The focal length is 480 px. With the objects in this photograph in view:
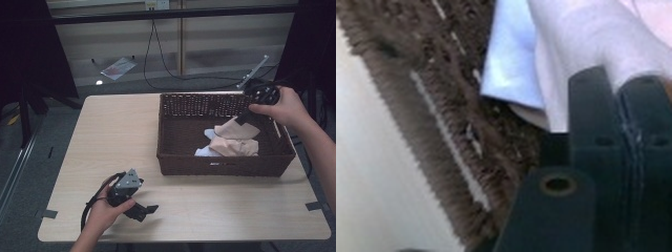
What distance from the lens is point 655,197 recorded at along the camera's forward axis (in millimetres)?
80

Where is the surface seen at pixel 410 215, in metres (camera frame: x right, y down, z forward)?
(-0.055, 0.054, 0.308)

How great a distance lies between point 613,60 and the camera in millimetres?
124

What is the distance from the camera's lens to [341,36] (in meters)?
0.322

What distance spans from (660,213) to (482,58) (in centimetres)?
22.5

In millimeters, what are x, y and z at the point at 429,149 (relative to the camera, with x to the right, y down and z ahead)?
(-28, 9, 194)

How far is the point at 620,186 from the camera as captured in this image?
0.267 feet

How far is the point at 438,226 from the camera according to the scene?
0.997ft

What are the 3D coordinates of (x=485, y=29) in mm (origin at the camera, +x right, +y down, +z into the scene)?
(-11, -60, 296)

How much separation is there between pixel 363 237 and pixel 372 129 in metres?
0.066

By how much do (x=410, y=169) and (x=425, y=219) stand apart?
0.106 ft

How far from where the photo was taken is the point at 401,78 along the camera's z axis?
206 millimetres

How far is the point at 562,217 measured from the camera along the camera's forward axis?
66 millimetres

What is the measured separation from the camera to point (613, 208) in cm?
8.3

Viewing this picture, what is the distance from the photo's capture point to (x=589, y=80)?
0.373ft

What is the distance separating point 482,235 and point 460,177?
2.6 centimetres

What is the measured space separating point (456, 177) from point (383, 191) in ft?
0.416
